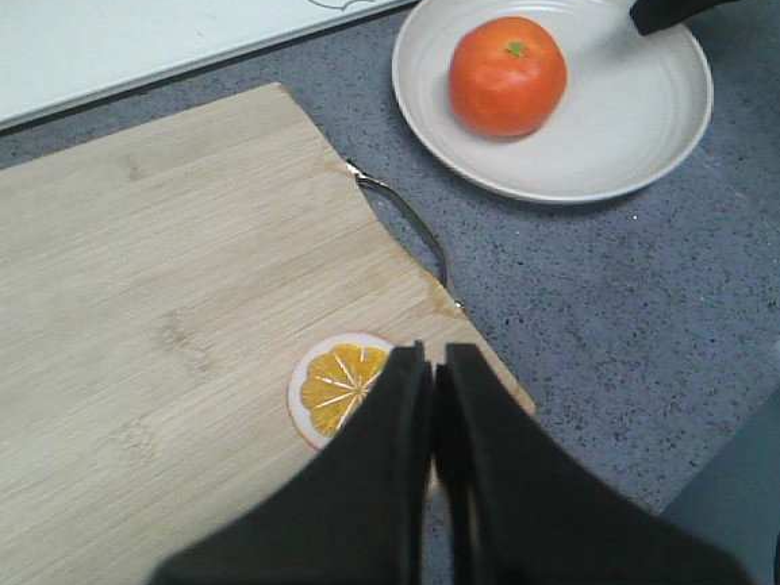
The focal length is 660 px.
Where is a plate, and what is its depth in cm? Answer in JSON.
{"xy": [629, 119], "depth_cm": 43.9}
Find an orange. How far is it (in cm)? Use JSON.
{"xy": [508, 69], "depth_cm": 37.8}
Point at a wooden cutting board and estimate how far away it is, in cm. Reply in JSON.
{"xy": [184, 250], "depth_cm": 31.7}
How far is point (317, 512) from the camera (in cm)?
6.8
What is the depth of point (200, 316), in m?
0.300
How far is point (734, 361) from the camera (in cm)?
35.6
